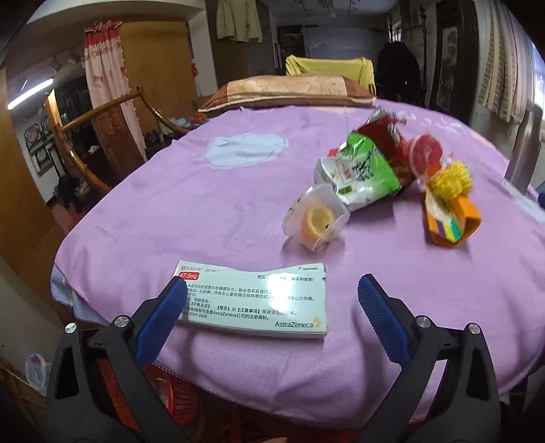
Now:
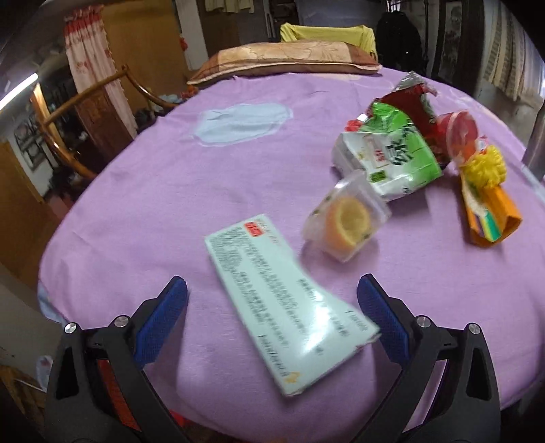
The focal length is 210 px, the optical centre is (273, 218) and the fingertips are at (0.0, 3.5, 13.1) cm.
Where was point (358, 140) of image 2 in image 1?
[332, 164]
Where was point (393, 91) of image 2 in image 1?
[367, 123]
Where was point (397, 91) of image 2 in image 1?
[370, 123]
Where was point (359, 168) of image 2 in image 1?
[330, 183]
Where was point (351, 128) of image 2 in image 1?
[331, 154]
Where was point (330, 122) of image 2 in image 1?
[319, 151]
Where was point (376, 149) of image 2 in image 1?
[345, 169]
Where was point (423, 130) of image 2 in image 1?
[390, 153]
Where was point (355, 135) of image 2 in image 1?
[330, 159]
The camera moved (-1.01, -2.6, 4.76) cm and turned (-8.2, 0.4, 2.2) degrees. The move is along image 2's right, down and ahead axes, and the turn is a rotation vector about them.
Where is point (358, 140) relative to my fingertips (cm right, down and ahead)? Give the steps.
In image 1: (332, 164)
Lens distortion: too large to triangulate
Depth by eye ≈ 14.5 cm
Right of the camera ≈ 6.6 cm
Down from the camera ≈ -6.0 cm
From the fingertips = (right, down, depth) - fingertips = (6.6, -6.0, 14.5) - (0.0, 3.5, 13.1) = (6.6, -9.5, 1.4) cm
Between the fingers? no
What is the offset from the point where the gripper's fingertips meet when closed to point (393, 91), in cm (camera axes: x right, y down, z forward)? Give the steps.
In image 1: (367, 123)
Lens distortion: too large to triangulate
Depth by eye ≈ 14.7 cm
Right of the camera ≈ 11.4 cm
Down from the camera ≈ -12.0 cm
From the fingertips = (right, down, depth) - fingertips = (11.4, -12.0, 14.7) - (0.0, 3.5, 13.1) = (11.4, -15.5, 1.6) cm
Between the fingers? no
